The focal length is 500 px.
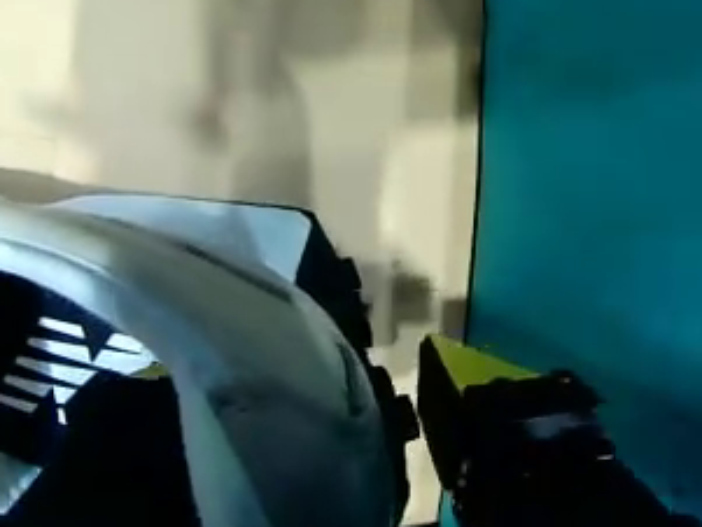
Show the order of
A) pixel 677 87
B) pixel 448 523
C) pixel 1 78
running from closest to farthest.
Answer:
1. pixel 677 87
2. pixel 1 78
3. pixel 448 523

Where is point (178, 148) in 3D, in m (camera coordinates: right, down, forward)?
(-0.054, -0.035, 0.145)

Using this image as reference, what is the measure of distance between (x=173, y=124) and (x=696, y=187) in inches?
5.59

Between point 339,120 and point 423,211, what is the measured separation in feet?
0.13

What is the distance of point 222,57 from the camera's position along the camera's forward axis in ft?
0.47

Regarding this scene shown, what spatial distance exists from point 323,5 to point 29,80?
0.11 meters

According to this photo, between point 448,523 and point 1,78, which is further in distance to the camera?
point 448,523

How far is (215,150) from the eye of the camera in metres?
0.15

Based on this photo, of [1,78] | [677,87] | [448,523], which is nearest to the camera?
[677,87]

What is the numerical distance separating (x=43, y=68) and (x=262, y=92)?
7.8 centimetres

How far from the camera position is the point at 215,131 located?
147 mm

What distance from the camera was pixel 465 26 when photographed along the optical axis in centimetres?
15.7

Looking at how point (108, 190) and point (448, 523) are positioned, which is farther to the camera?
point (448, 523)

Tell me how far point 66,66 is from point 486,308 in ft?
0.53

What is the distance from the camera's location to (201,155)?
0.15 m

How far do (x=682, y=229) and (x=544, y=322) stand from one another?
5.3 centimetres

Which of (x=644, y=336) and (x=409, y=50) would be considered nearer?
(x=644, y=336)

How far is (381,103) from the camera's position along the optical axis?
0.16 meters

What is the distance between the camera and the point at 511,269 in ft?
0.47

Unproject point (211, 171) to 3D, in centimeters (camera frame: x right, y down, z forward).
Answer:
(-4.4, -2.8, 14.8)

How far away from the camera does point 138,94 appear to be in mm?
141

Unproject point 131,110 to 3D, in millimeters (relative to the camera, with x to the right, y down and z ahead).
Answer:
(-70, -46, 141)

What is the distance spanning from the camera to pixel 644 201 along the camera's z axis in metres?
0.09
